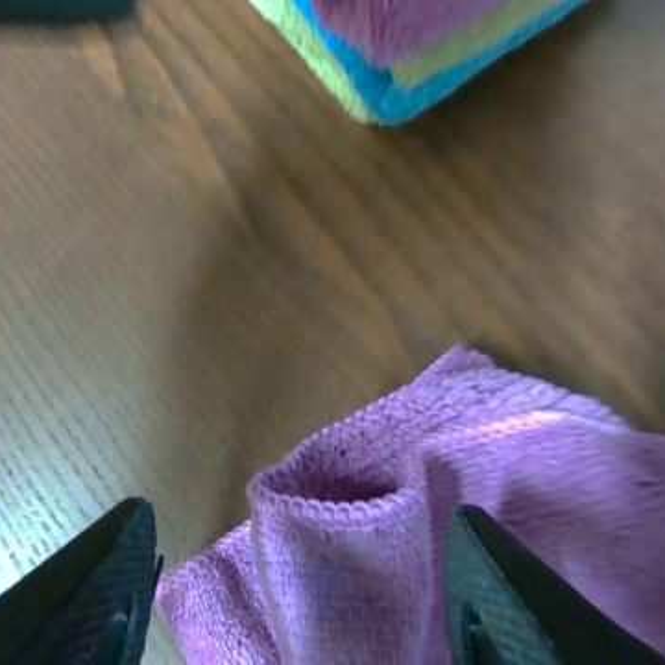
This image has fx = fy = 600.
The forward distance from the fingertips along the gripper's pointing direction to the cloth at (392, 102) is 134 mm.
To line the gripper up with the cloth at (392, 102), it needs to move 29 mm right.
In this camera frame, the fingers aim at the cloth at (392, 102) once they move up.
